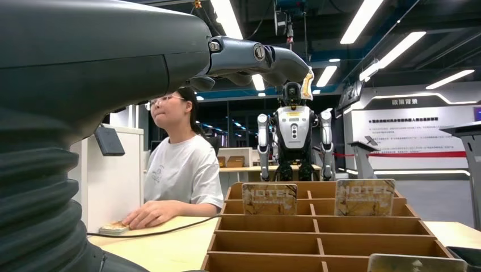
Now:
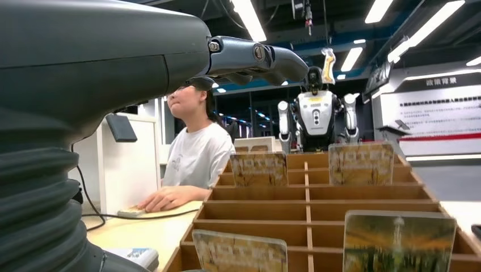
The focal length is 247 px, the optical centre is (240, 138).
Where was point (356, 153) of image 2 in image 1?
[361, 188]
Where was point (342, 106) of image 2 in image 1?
[318, 121]
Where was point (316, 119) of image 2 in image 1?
[294, 133]
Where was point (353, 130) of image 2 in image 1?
[328, 144]
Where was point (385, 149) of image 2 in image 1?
[387, 185]
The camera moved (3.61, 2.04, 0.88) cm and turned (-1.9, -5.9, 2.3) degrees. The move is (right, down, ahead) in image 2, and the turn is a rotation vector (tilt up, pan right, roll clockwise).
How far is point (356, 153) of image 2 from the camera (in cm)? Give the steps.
Match in image 1: (361, 188)
Lens distortion: small
Corrected for the turn = (361, 188) rotated by (1.9, 5.9, -2.3) degrees = (395, 177)
Disparity in x = 395 − 356 = 39 px
Pixels from centre = 395 − 240 = 155 px
Depth = (focal length × move right − pixels from centre × move ahead) / disparity = (247 × 3.61 − 155 × 0.88) / 39 = (891.67 − 136.4) / 39 = 755.27 / 39 = 19.4 cm
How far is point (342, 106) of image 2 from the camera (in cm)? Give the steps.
Match in image 1: (318, 121)
Lens distortion: small
Corrected for the turn = (318, 121) rotated by (1.9, 5.9, -2.3) degrees = (346, 108)
Disparity in x = 346 − 342 = 4 px, too small to triangulate
Depth by eye ≈ 194.1 cm
